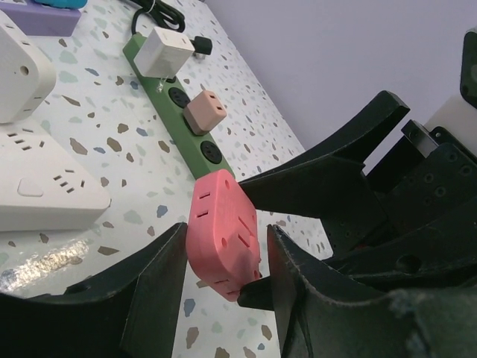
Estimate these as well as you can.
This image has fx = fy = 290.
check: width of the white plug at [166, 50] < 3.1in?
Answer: Yes.
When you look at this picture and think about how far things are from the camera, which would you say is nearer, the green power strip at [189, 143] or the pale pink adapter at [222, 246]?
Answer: The pale pink adapter.
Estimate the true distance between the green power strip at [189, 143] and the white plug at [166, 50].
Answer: 4.5in.
